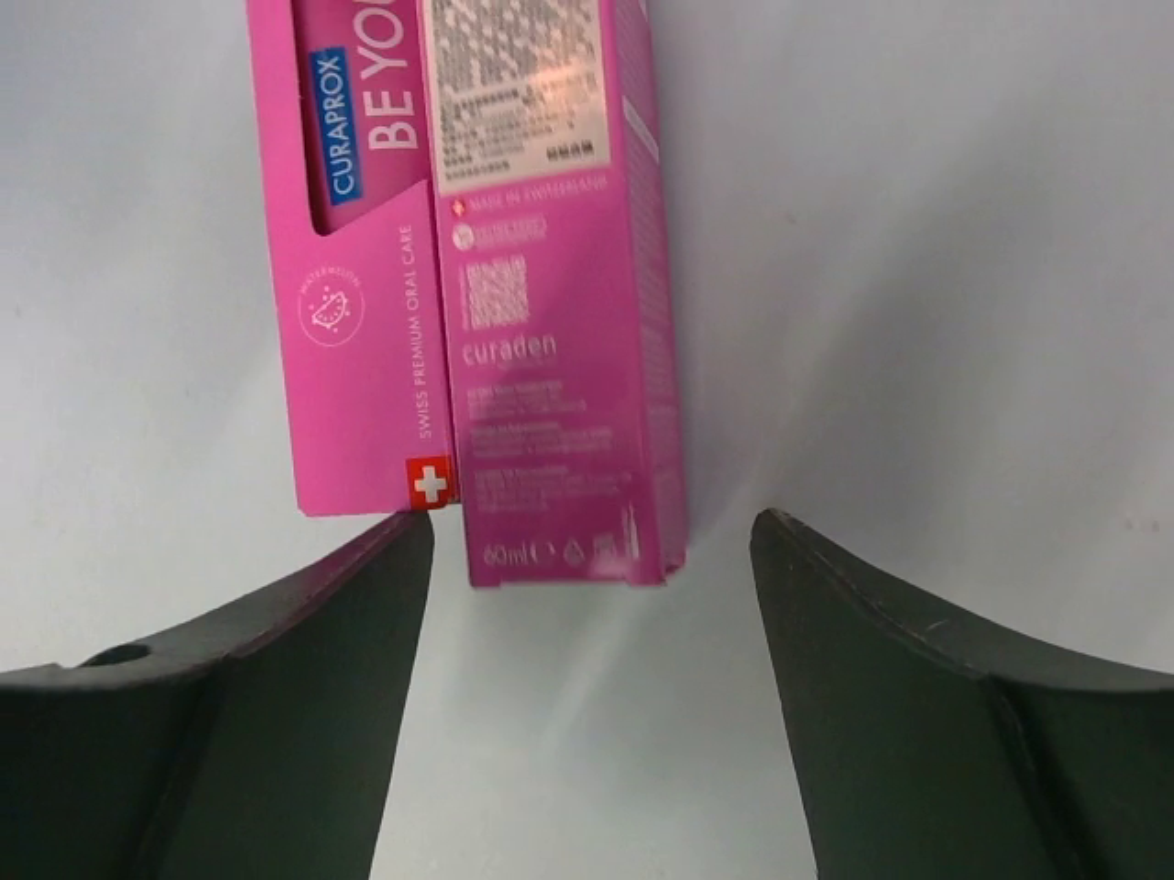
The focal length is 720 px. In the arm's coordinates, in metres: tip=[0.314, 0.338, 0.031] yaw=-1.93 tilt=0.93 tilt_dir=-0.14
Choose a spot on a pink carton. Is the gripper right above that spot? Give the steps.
Pink carton: at (543, 123)
Going straight down, the gripper lands at: (589, 525)
Offset right in the image ≈ 0.000 m
Offset up in the image ≈ 0.074 m
Image right, in the arm's axes = (cos(yaw), sin(yaw)) = (cos(-1.93), sin(-1.93)) = (-0.352, -0.936)
Image up, in the arm's axes = (-sin(yaw), cos(yaw)) = (0.936, -0.352)
Move = offset right × image right + offset up × image up = 0.000 × (-0.352, -0.936) + 0.074 × (0.936, -0.352) = (0.069, -0.026) m
New position = tip + move = (0.314, 0.338) + (0.069, -0.026) = (0.383, 0.312) m
Length of the move = √(0.069² + (-0.026)²) = 0.074 m
Lined up (within 0.02 m)? 0.074 ≥ 0.02, so no
